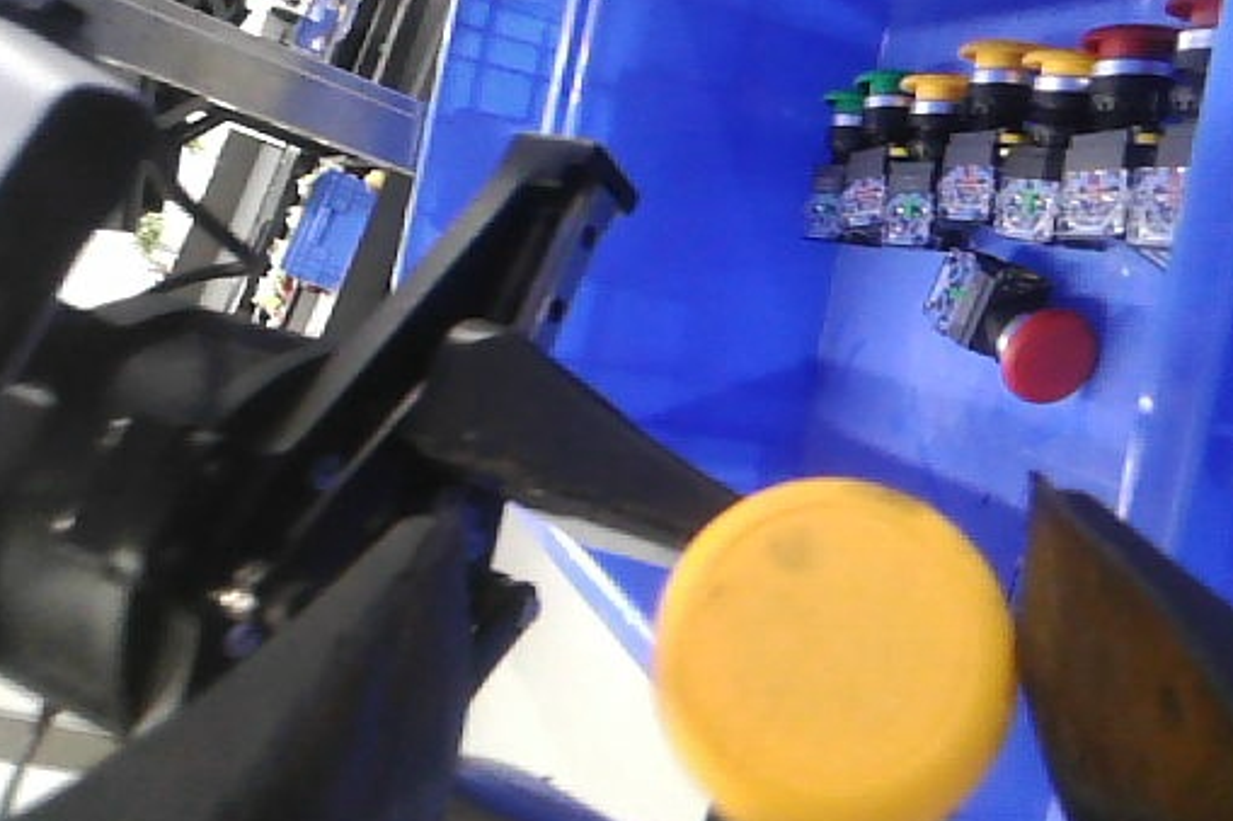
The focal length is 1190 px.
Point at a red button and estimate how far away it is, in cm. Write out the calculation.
Location: (1052, 345)
Edges: (1001, 357), (1096, 357)
Size in pixels = 1096 - 1001 = 95 px
Real size ~ 3.5 cm
Distance = focal length * real size / size in pixels = 1190 * 3.5 / 95 = 43.8 cm
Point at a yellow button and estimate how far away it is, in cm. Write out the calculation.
Location: (836, 681)
Edges: (655, 667), (1013, 667)
Size in pixels = 1013 - 655 = 358 px
Real size ~ 3.4 cm
Distance = focal length * real size / size in pixels = 1190 * 3.4 / 358 = 11.3 cm
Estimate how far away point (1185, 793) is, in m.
0.081
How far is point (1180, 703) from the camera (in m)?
0.081
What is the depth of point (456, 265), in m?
0.209
